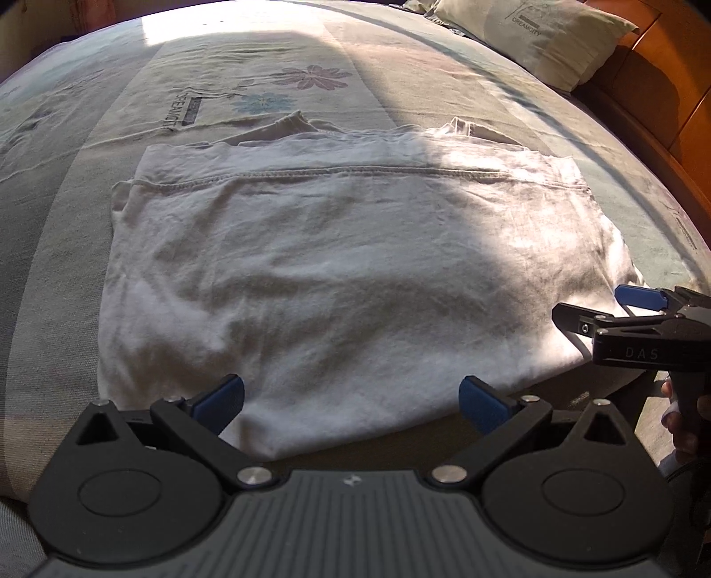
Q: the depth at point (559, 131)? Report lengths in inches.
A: 16.7 in
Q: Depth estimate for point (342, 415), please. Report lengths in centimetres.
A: 13.9 cm
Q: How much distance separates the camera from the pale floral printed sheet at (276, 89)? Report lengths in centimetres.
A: 31.8 cm
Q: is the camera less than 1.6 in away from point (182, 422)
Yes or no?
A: no
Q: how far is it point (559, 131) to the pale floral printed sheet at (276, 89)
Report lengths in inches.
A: 17.7 in
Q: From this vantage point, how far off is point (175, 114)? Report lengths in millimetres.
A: 267 mm
